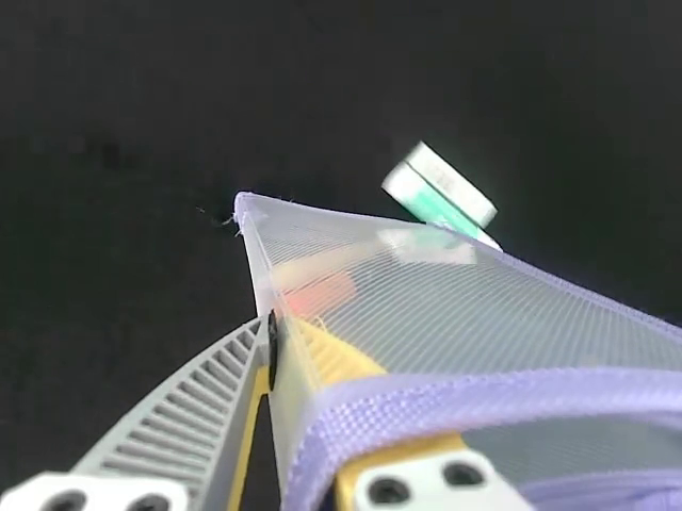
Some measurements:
### Looking at this photo, is point (180, 464) farther from the camera than point (547, 139)?
nope

### Looking at this photo, is point (176, 174) farther from the camera than point (622, 251)?
nope

### What distance is there between point (336, 143) and point (622, 251)?
203 mm

